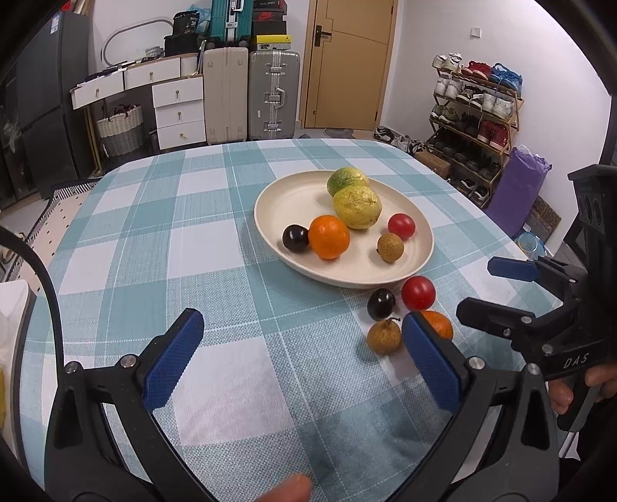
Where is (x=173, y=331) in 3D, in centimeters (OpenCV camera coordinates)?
(-5.3, 3.7, 8.3)

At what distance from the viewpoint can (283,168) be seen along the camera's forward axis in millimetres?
379

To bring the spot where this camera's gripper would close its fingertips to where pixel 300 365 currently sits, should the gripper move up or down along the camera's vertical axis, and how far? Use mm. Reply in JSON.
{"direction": "down", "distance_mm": 53}

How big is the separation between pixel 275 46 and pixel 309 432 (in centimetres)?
188.1

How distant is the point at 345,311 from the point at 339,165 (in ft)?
0.97

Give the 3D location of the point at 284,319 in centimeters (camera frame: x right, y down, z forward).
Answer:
(-1.3, 6.1, 18.0)

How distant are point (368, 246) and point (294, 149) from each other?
0.954 feet

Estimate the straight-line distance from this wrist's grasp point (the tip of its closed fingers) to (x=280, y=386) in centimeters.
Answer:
6.6

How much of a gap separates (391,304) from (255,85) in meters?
1.62

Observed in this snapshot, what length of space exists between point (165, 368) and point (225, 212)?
231 millimetres

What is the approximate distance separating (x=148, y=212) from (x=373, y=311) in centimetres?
29.1

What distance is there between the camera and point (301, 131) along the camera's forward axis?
2.07 m

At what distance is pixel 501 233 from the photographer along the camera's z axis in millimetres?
305

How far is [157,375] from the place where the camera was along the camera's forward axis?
2.40 inches

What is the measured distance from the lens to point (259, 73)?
4.133ft

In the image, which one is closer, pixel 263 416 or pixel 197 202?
pixel 263 416

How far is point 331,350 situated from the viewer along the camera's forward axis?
0.16 meters

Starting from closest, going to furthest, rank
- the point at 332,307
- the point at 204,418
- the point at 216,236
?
the point at 204,418
the point at 332,307
the point at 216,236

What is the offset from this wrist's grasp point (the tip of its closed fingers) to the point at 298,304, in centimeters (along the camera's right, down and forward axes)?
(-0.3, 1.7, 6.1)

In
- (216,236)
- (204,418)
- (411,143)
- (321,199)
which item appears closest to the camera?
(204,418)

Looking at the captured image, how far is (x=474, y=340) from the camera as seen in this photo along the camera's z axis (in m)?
0.17

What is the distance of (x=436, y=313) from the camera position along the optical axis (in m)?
0.15

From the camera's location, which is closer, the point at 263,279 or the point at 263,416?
the point at 263,416

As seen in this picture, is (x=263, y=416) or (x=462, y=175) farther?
(x=462, y=175)

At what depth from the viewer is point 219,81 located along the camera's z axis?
121.5 centimetres

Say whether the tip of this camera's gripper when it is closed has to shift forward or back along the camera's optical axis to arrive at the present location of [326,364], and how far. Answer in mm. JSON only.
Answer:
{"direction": "forward", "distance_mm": 23}

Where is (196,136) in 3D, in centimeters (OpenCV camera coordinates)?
(-73.1, -73.1, 142.3)
